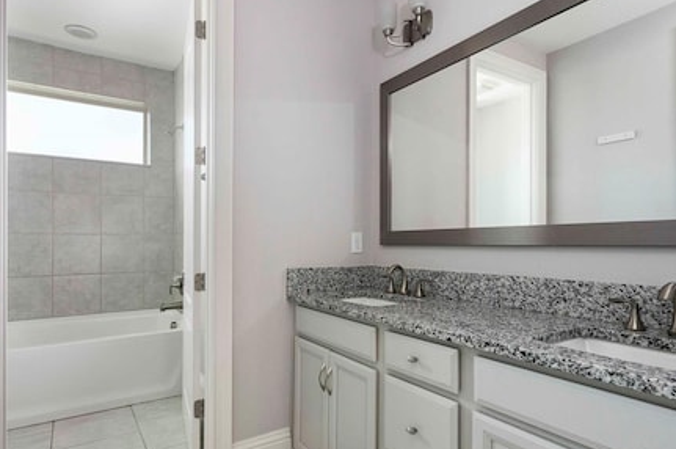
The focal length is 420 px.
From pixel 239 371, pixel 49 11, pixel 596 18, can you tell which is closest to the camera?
pixel 596 18

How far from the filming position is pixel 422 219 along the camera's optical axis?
2.07 meters

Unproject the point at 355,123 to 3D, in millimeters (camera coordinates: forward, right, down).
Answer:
(2335, 94, -554)

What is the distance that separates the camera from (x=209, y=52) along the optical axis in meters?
1.89

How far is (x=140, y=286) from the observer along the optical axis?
3612mm

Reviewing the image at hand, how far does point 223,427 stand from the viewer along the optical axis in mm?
1832

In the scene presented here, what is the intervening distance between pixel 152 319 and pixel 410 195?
260 centimetres

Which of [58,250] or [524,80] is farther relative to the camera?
[58,250]

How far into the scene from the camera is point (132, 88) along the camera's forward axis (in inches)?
145

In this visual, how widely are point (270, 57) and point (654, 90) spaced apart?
1.55m

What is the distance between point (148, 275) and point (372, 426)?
2.84m

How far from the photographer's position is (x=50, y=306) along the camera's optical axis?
324 cm

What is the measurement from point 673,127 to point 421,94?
1.09 meters

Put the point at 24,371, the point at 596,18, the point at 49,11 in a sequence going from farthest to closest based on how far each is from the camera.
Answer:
the point at 49,11 > the point at 24,371 > the point at 596,18

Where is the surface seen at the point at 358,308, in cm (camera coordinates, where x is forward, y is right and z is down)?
(159, 8, 32)

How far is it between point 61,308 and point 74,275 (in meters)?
0.27

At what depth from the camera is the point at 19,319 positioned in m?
3.13

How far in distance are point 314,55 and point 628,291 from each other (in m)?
1.74

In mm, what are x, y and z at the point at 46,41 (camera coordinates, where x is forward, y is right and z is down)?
(3288, -2275, -1417)

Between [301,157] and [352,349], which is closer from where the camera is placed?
[352,349]

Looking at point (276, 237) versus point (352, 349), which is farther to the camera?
point (276, 237)

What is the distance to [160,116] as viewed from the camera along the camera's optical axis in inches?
150

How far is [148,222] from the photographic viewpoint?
3688mm
